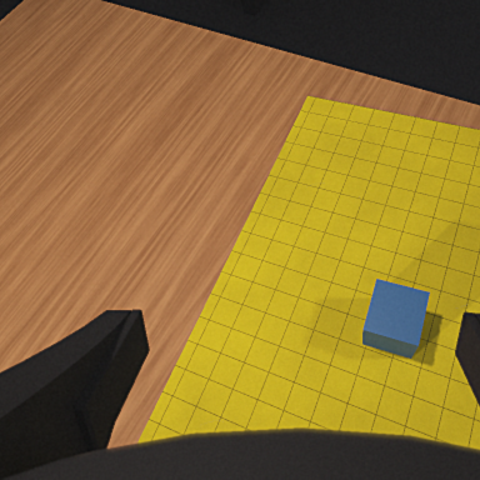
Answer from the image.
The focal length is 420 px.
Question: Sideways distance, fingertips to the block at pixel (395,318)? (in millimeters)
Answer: Roughly 55 mm right for the block at pixel (395,318).

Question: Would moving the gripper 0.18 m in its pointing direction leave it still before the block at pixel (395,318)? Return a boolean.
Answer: False

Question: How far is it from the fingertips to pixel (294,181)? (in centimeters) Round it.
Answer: Close to 26 cm.

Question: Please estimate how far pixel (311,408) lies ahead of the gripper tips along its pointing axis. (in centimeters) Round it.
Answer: Approx. 12 cm.

